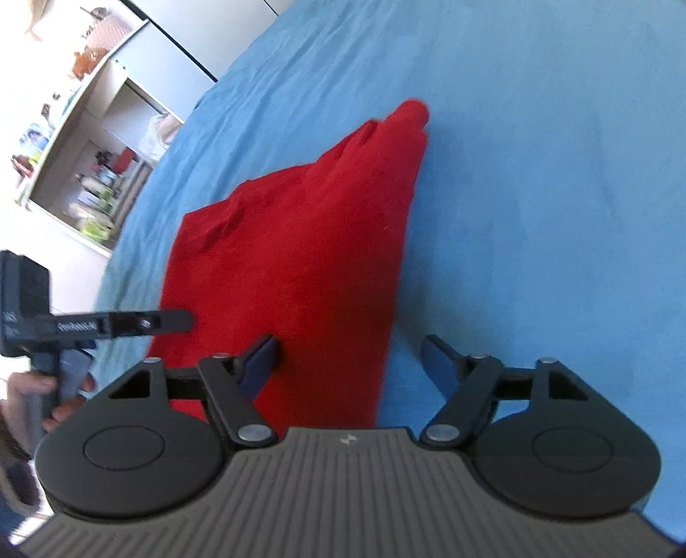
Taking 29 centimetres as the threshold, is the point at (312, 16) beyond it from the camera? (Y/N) Y
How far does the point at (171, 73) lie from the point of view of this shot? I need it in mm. approximately 655 millimetres
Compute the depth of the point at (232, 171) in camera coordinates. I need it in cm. approximately 31.9 centimetres
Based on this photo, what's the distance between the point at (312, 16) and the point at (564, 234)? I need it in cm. approximately 75.2 centimetres
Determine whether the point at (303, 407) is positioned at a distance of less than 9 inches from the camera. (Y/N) Y
